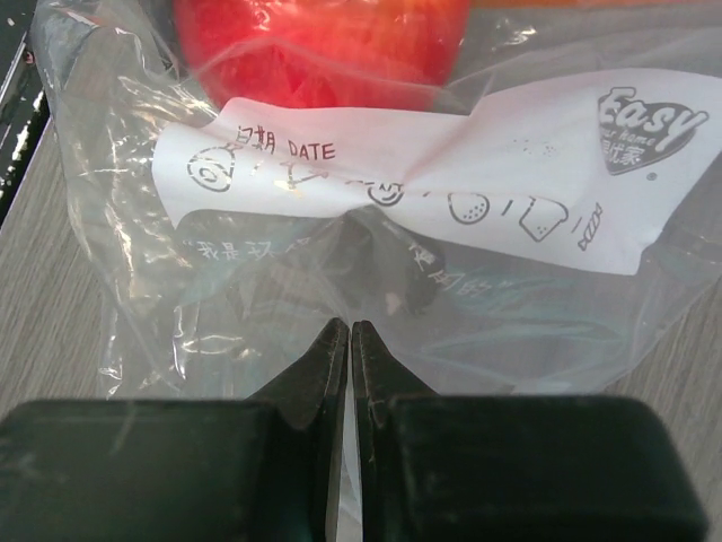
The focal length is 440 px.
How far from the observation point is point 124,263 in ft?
0.687

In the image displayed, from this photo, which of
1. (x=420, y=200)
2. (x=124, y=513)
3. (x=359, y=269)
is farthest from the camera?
(x=359, y=269)

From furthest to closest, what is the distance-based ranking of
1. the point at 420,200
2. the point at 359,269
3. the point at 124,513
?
the point at 359,269, the point at 420,200, the point at 124,513

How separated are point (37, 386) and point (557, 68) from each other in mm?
300

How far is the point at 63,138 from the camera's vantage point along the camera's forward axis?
0.211 m

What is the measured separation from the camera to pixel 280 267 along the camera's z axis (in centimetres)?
21.1

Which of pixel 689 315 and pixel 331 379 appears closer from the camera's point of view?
pixel 331 379

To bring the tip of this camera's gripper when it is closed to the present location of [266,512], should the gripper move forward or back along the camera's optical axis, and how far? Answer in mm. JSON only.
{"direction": "back", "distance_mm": 103}

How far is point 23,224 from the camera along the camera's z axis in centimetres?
21.5

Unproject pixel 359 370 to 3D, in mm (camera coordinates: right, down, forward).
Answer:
(1, 22, 102)

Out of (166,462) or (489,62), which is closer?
(166,462)

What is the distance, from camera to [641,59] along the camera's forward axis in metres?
0.220

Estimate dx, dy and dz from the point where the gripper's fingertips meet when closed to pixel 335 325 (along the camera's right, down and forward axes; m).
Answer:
(-0.004, -0.003, -0.013)

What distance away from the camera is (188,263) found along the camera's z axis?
0.676 feet

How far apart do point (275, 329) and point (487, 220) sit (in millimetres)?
141

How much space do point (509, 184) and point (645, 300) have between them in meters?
0.170

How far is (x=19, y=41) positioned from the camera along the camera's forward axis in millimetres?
216

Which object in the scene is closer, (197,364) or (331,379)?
(331,379)

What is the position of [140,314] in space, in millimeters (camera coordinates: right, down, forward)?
(-102, 18, 210)

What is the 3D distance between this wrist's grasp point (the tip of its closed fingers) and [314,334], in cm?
6.6

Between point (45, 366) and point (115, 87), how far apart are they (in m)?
0.138

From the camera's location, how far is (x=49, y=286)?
0.215 m

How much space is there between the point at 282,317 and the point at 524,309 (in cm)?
11.8

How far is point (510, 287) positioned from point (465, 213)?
0.137 metres

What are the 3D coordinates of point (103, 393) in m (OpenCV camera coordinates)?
(-0.122, 0.057, 0.213)

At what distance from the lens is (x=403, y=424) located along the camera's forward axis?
4.0cm

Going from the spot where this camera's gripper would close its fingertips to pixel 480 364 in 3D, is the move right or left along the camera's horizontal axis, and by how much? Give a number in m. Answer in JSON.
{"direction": "right", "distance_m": 0.063}
